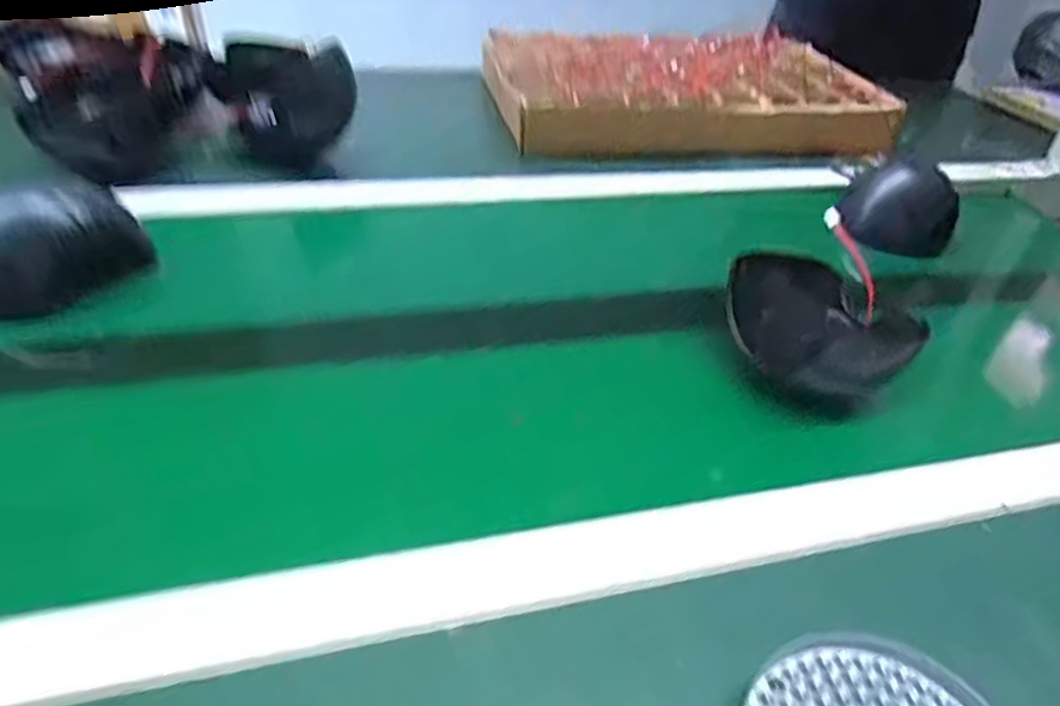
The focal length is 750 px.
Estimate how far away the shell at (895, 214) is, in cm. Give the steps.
Edges: (831, 208), (959, 208)
True size ≈ 12.6 cm
Size in the image = 959 - 831 = 128 px
Distance = focal length * true size / size in the image = 750 * 12.6 / 128 = 73.8 cm
